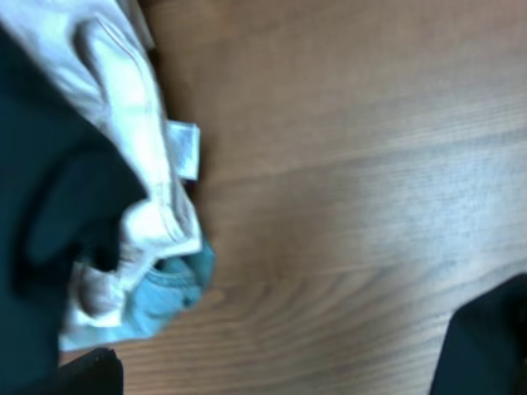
Would someone who claims the white garment at pixel (76, 35) lies right of the image centre be mistaken?
=> Yes.
Which half of a mirrored copy of this photo contains the part of the white garment at pixel (76, 35), left or right?
=> Right.
